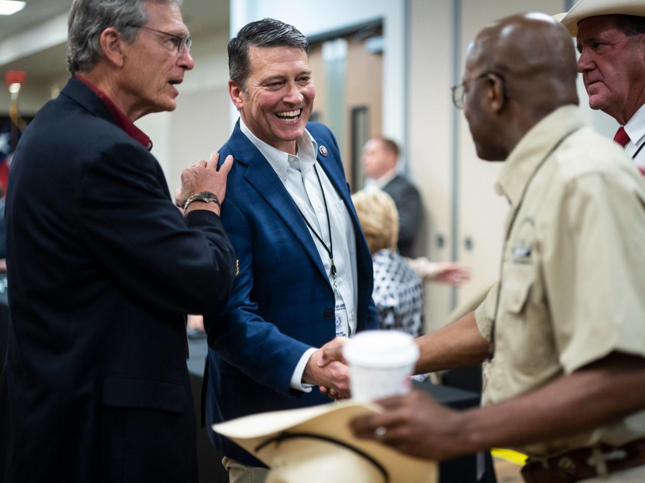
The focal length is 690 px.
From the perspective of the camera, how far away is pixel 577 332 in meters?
0.95

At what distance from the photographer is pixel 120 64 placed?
4.92 ft

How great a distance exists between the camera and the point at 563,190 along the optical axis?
985 millimetres

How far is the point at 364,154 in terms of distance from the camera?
5395mm

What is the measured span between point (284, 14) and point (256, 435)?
5.92 m

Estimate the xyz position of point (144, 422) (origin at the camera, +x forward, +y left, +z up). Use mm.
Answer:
(1423, 367, -373)

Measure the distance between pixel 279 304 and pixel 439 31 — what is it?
3.90 m

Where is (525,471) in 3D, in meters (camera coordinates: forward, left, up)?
(1.21, -0.36, -0.41)

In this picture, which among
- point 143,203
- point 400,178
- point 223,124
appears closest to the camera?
point 143,203

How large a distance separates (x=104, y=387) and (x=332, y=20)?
511cm

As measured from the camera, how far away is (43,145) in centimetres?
141

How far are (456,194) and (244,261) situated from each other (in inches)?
143

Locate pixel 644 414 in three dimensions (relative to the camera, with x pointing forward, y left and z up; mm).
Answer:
(1085, -508, -273)

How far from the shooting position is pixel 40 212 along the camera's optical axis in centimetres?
139

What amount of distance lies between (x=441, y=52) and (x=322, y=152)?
135 inches

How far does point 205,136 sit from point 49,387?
716 cm

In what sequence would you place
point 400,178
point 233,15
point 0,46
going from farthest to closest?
point 0,46
point 233,15
point 400,178

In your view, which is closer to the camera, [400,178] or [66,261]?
[66,261]

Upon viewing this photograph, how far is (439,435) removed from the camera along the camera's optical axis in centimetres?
92

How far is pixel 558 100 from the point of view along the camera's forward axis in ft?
3.55

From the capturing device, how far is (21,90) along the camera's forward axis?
43.6ft

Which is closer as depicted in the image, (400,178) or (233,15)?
(400,178)
